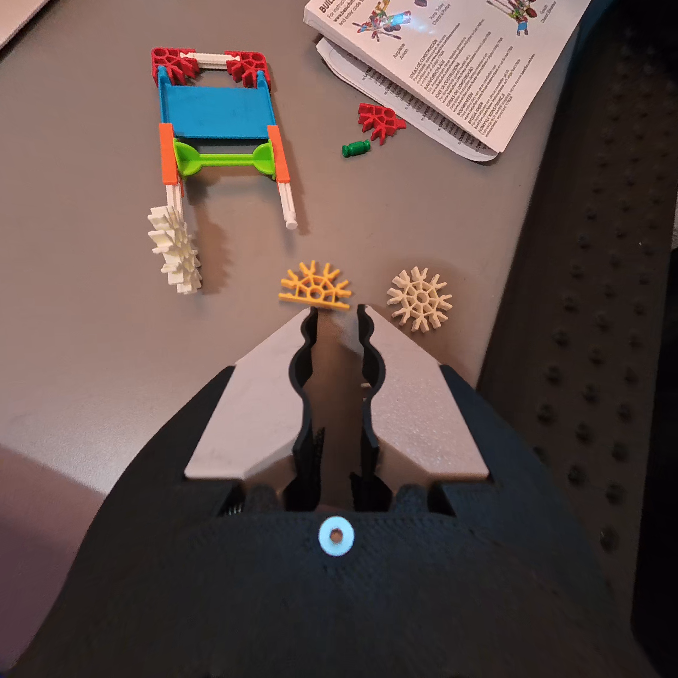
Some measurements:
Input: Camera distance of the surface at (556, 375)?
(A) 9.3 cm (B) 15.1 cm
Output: B
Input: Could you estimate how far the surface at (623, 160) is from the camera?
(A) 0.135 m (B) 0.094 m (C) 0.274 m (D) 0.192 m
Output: D
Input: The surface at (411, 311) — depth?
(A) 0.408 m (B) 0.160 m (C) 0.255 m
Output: B
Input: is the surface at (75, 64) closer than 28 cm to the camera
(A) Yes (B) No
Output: A
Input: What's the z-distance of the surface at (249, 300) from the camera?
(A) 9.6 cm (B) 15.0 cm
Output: B
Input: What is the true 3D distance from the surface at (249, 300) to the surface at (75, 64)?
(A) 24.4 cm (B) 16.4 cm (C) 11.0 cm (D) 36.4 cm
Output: B
